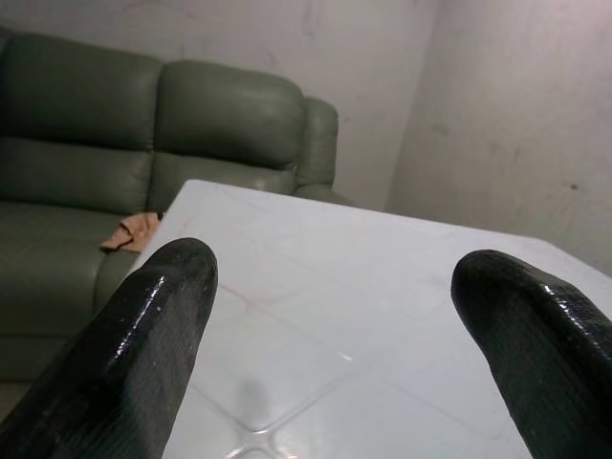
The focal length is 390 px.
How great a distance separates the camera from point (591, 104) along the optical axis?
0.846 m

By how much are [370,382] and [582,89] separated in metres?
0.897

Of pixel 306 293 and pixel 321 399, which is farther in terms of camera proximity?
pixel 306 293

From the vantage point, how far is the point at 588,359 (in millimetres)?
61

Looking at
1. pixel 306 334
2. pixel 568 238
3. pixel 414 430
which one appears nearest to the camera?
pixel 414 430

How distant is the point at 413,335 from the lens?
378 mm

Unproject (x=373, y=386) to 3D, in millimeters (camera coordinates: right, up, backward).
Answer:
(48, -123, -299)

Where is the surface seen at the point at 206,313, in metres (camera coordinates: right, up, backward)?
(-0.026, -0.021, -0.096)

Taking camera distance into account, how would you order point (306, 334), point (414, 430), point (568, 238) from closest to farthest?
point (414, 430) < point (306, 334) < point (568, 238)

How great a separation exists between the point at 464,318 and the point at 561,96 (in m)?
1.030

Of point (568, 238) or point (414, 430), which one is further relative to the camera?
point (568, 238)

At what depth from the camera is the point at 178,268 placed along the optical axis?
8.2 cm

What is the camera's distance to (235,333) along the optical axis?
32.3cm

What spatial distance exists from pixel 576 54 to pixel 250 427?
1043 mm

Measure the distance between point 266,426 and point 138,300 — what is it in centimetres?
20.8

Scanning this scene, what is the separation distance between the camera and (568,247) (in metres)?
0.856

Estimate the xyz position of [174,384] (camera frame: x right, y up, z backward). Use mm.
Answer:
(-26, -31, -75)

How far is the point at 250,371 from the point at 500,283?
239 millimetres

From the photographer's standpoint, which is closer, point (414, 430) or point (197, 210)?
point (414, 430)

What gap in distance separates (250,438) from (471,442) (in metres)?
0.152

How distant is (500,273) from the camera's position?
0.085 m

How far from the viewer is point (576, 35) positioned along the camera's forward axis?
89.3cm

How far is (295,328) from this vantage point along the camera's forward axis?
348mm
